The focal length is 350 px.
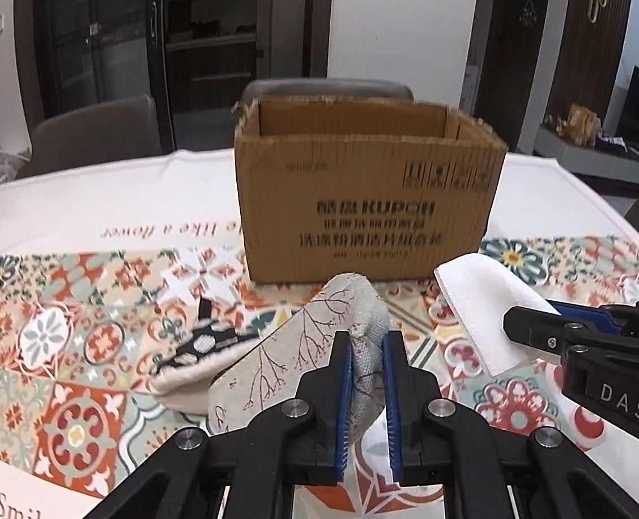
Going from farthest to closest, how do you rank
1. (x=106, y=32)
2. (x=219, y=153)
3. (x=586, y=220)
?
(x=106, y=32)
(x=219, y=153)
(x=586, y=220)

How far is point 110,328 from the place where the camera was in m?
0.306

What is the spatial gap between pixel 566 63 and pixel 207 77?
10.377 ft

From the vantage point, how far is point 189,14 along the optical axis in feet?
9.173

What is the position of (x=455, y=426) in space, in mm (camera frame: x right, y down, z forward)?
(30, 38, 68)

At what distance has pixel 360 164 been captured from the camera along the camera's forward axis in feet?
0.881

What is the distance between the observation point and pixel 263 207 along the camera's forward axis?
29.2cm

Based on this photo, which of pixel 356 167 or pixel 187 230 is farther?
pixel 187 230

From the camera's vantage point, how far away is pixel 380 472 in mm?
209

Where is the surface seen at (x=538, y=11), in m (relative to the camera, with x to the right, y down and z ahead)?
(1.714, -2.072, 1.890)

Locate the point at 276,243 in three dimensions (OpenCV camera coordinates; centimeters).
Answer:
(-4.0, -1.4, 31.7)

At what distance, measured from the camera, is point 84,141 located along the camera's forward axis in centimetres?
63.0

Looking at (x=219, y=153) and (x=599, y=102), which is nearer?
(x=219, y=153)

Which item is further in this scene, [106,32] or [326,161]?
[106,32]

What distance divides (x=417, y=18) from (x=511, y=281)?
54.58 inches

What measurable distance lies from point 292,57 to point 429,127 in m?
1.289

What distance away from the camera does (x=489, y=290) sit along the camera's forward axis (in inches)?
7.20

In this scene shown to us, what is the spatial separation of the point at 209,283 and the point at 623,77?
3.341 metres

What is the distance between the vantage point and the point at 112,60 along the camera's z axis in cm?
124.3

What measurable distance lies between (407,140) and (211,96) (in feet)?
11.146

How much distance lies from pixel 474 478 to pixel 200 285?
34.2 cm

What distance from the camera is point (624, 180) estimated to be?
1.981 m

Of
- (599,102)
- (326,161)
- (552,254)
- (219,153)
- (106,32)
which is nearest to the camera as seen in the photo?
(326,161)
